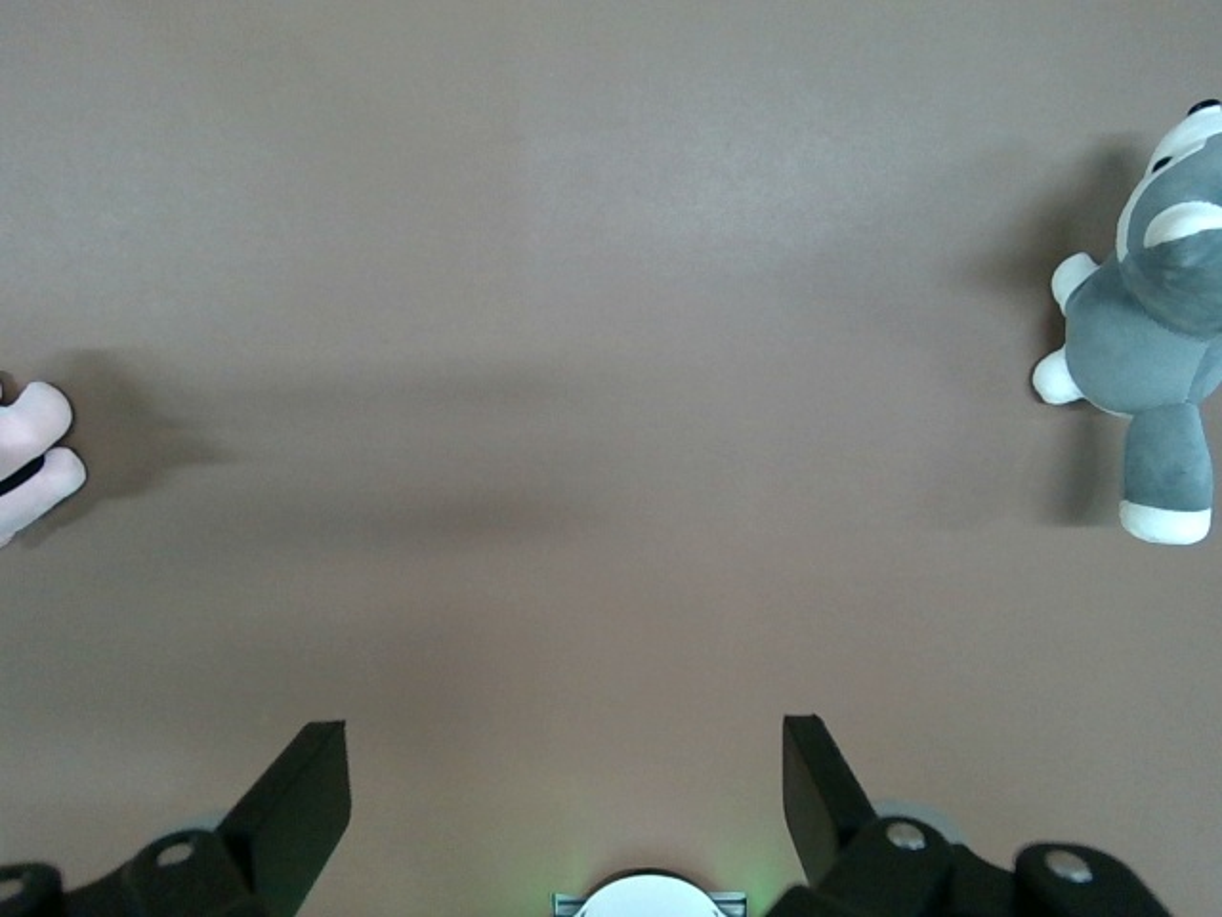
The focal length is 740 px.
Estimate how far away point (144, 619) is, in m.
0.63
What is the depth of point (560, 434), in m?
0.59
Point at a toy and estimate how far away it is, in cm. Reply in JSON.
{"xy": [41, 476], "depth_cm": 56.1}
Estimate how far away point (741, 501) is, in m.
0.60
